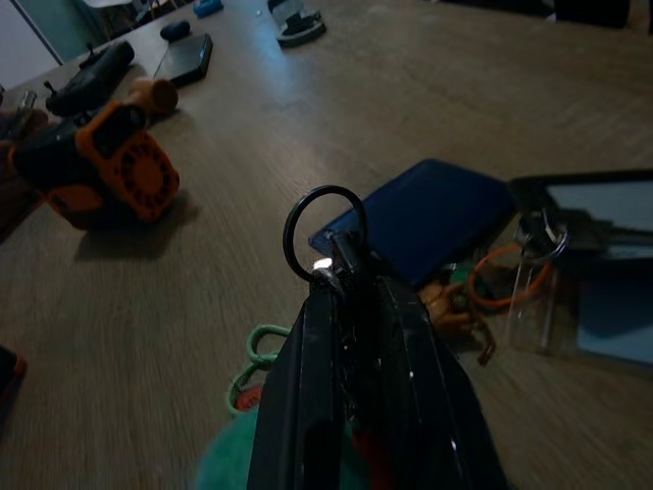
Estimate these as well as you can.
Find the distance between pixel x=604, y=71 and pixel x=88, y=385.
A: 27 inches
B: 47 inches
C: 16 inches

C

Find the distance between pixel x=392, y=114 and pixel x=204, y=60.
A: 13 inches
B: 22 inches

A

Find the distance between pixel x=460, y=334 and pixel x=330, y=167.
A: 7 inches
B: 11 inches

A

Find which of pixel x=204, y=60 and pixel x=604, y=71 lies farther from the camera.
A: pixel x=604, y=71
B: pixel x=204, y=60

B

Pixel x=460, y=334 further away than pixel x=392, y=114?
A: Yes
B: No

B

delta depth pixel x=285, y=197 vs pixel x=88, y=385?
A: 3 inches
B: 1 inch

A

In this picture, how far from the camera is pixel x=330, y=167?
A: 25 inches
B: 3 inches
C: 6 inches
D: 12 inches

D

